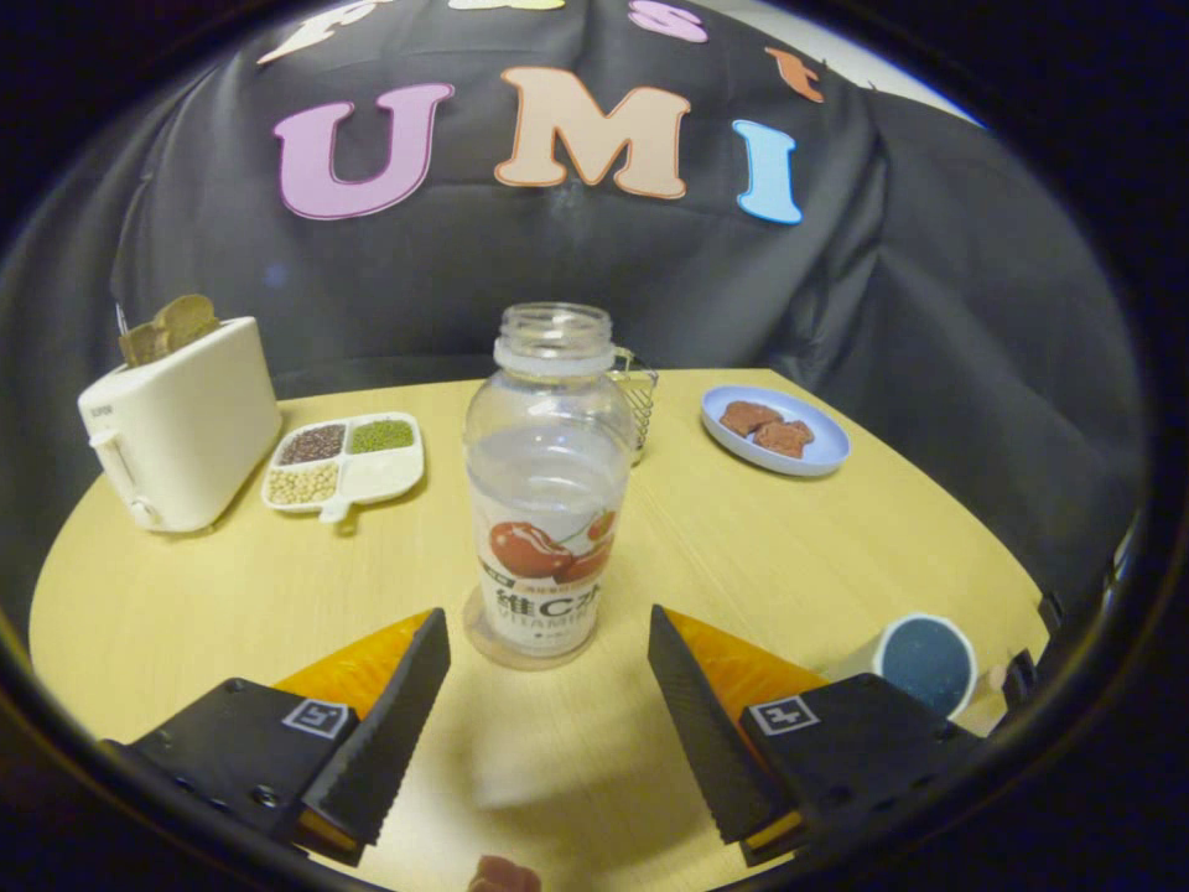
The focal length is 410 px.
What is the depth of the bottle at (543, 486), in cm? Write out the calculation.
Physical size ≈ 5.2 cm
Edges: (470, 486), (627, 486)
Apparent size = 627 − 470 = 157 px
Depth = focal length × physical size / apparent size = 410 × 5.2 / 157 = 13.6 cm
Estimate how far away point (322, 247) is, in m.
0.455
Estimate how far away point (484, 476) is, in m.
0.127
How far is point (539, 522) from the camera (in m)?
0.129
